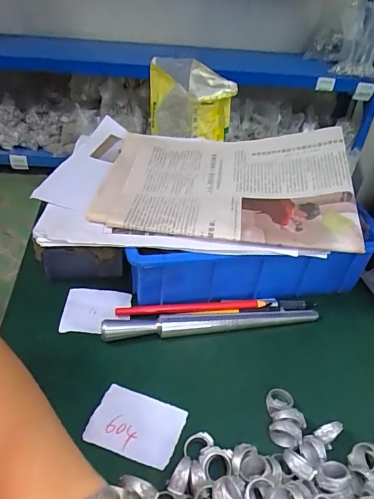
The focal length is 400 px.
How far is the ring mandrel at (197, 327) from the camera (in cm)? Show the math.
Edge pixels: (100, 330), (318, 319)
True size across the view ~ 24.0 cm
Size in the image = sqrt((318 - 100)**2 + (330 - 319)**2) = 218 px
Distance = focal length * true size / size in the image = 400 * 24.0 / 218 = 44.0 cm
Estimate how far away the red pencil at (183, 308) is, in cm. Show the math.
Edge pixels: (115, 312), (269, 303)
True size across the view ~ 17.3 cm
Size in the image = sqrt((269 - 115)**2 + (312 - 303)**2) = 154 px
Distance = focal length * true size / size in the image = 400 * 17.3 / 154 = 44.9 cm
